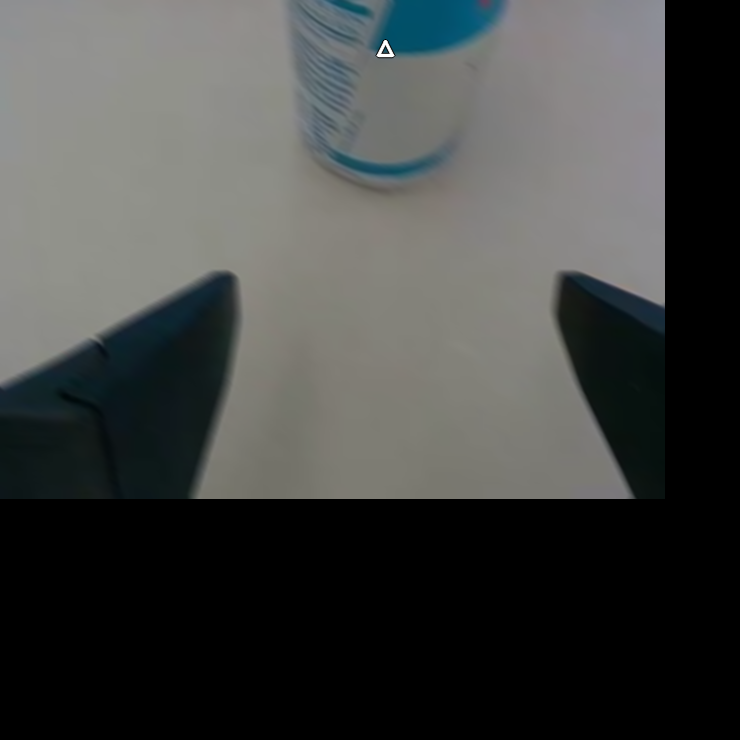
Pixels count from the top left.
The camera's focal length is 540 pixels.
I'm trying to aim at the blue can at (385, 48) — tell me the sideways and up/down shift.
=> The move is 0.2 cm to the left and 4.7 cm up.
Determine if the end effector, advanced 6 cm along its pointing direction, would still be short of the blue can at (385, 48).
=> no
